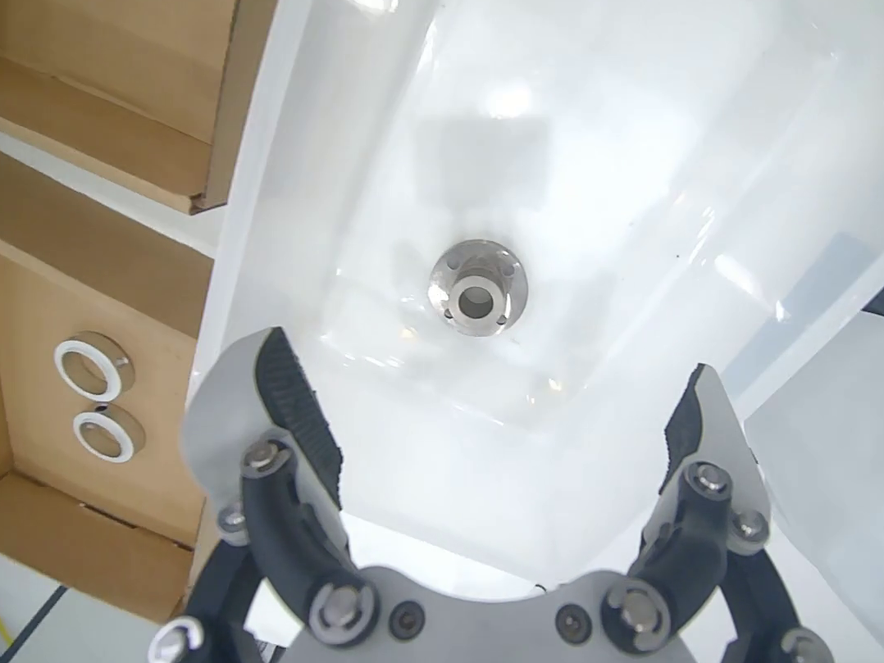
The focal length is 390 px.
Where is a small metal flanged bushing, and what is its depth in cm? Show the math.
Location: (479, 283)
Edge pixels: (440, 257), (519, 317)
Apparent span = √((519 − 440)² + (317 − 257)²) = 99 px
Real span ≈ 5.5 cm
Depth = focal length × real span ÷ apparent span = 390 × 5.5 ÷ 99 = 21.7 cm
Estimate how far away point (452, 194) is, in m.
0.205
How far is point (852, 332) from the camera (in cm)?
29.3
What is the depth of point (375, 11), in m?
0.167
